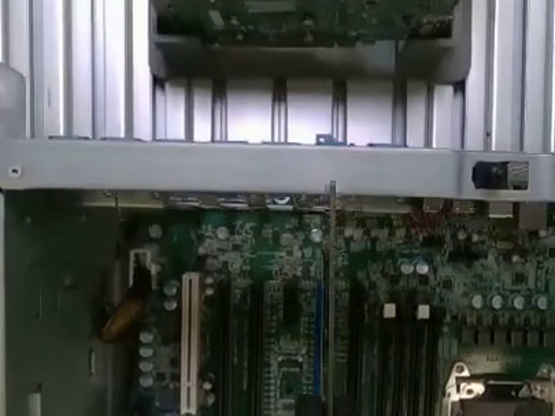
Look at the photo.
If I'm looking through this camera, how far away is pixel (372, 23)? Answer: 30.4 centimetres
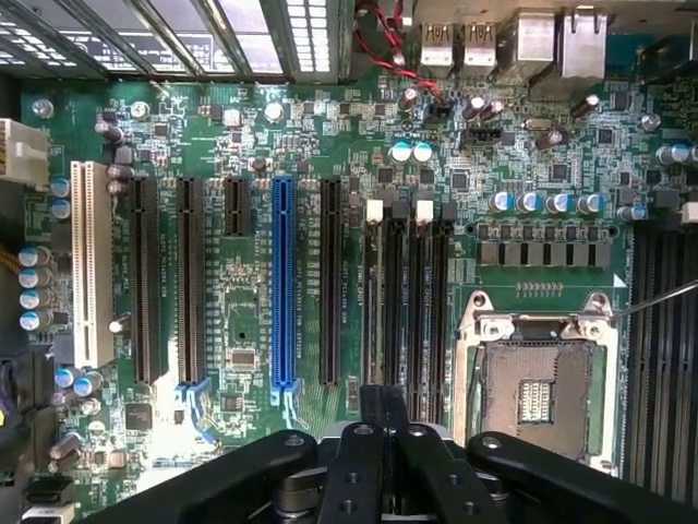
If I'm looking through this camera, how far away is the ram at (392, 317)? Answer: 19.4 centimetres
